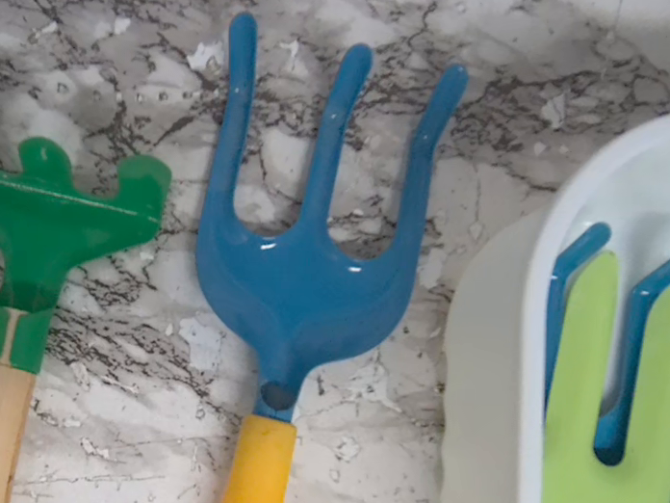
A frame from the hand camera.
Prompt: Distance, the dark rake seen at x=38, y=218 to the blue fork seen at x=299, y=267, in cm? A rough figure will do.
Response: 9

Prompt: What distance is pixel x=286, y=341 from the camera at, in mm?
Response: 210

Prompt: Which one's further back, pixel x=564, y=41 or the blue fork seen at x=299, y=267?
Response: pixel x=564, y=41

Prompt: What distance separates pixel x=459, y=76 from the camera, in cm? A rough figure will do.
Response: 24

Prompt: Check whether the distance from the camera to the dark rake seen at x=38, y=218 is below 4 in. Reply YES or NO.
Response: NO

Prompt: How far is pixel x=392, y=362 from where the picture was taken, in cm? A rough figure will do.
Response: 24

